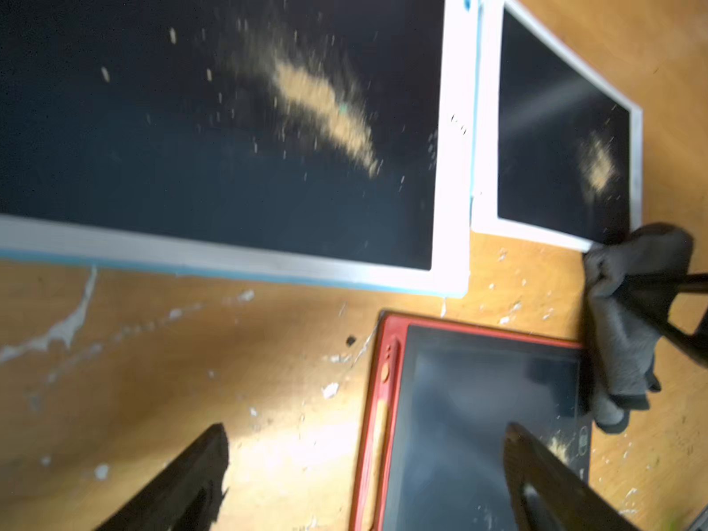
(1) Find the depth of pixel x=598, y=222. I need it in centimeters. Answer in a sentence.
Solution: Pixel x=598, y=222 is at a depth of 26.6 centimeters.
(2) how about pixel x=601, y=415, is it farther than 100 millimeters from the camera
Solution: Yes
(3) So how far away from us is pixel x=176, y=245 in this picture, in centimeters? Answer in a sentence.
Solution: From the viewpoint of this photo, pixel x=176, y=245 is 11.2 centimeters away.
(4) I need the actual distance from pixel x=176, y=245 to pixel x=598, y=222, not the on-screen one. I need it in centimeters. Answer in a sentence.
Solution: Measured in 3D, the distance from pixel x=176, y=245 to pixel x=598, y=222 is 32.7 centimeters.
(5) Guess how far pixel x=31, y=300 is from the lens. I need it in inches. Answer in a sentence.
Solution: Pixel x=31, y=300 sits 3.7 inches from the camera.
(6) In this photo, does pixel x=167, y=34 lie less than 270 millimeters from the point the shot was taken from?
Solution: Yes
